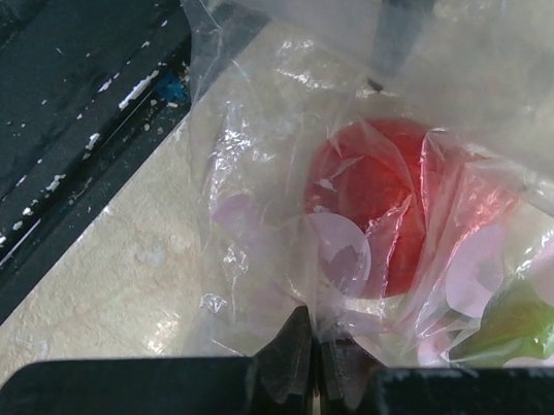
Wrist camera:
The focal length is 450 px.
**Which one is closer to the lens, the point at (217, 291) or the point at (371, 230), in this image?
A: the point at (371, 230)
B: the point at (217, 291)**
A

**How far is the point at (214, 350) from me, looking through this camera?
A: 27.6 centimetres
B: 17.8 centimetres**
B

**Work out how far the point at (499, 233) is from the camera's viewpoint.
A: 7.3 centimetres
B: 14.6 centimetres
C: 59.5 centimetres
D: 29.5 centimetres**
B

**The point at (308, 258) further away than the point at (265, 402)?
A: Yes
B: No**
A

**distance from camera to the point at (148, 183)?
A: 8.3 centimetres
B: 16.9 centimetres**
B

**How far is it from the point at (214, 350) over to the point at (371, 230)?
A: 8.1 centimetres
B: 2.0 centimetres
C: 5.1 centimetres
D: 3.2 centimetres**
A

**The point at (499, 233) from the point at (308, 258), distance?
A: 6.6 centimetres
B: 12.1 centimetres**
A

